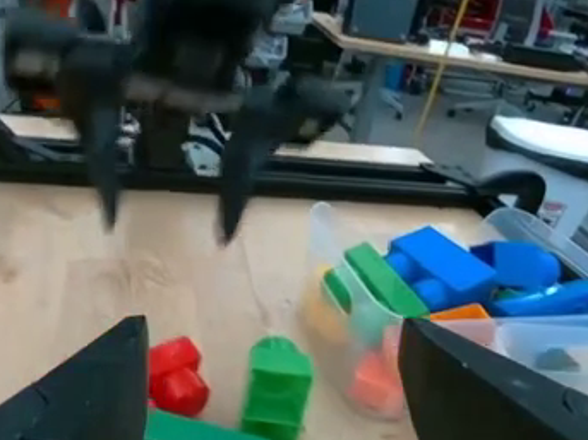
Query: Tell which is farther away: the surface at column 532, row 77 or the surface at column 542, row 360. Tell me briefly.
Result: The surface at column 532, row 77 is more distant.
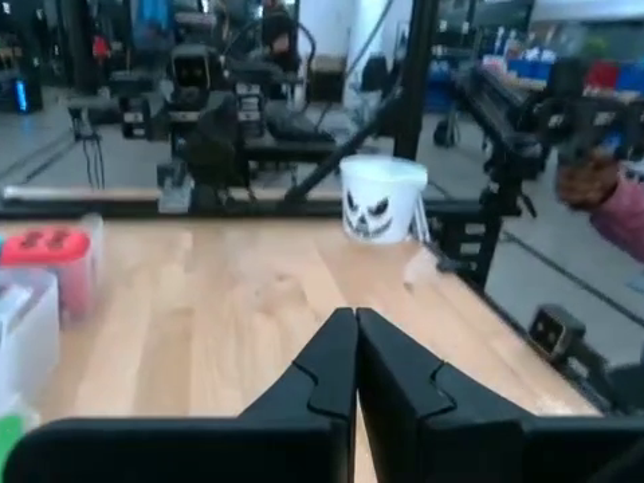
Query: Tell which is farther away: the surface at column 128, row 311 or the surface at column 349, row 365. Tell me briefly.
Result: The surface at column 128, row 311 is more distant.
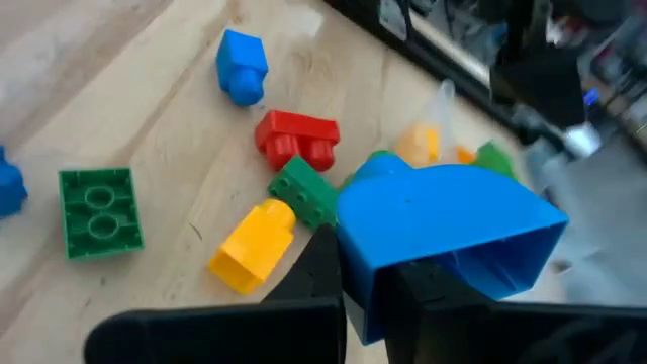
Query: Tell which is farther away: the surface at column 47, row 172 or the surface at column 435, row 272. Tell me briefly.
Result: The surface at column 47, row 172 is more distant.
